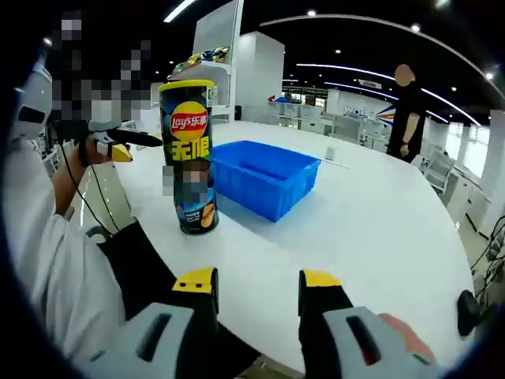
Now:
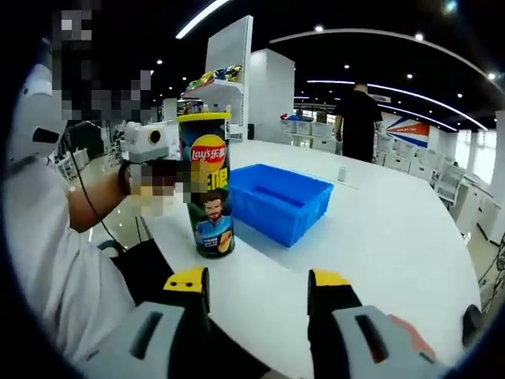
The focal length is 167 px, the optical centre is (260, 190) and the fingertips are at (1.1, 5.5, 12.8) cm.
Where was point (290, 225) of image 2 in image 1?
[276, 199]
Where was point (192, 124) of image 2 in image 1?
[172, 92]
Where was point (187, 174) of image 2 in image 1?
[167, 144]
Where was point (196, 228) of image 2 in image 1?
[177, 203]
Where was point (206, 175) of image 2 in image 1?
[186, 143]
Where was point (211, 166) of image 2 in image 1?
[192, 134]
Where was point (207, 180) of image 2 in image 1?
[188, 148]
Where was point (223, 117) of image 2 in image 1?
[205, 84]
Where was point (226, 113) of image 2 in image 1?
[208, 81]
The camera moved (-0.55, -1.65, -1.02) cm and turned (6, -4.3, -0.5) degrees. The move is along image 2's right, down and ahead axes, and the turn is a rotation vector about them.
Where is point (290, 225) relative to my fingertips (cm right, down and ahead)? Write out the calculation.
Match in image 1: (276, 199)
Lens distortion: small
With the camera's turn undone = (276, 199) rotated by (-6, 4.3, 0.5) degrees = (289, 217)
Parallax in y = 217 - 225 = -8 px, too small to triangulate
Estimated depth ≈ 24.8 cm
Right of the camera ≈ 4.6 cm
Down from the camera ≈ 5.4 cm
Offset = (right, down, depth) - fingertips = (4.6, 5.4, 24.8) - (1.1, 5.5, 12.8) = (3.5, -0.1, 12.0) cm
Would closing now pinch that exact spot? no
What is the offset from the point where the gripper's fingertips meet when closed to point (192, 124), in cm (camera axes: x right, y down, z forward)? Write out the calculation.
Match in image 1: (172, 92)
Lens distortion: too large to triangulate
Estimated depth ≈ 16.0 cm
Right of the camera ≈ -7.5 cm
Down from the camera ≈ -7.2 cm
Offset = (right, down, depth) - fingertips = (-7.5, -7.2, 16.0) - (1.1, 5.5, 12.8) = (-8.6, -12.7, 3.2) cm
Would closing now pinch that exact spot? no
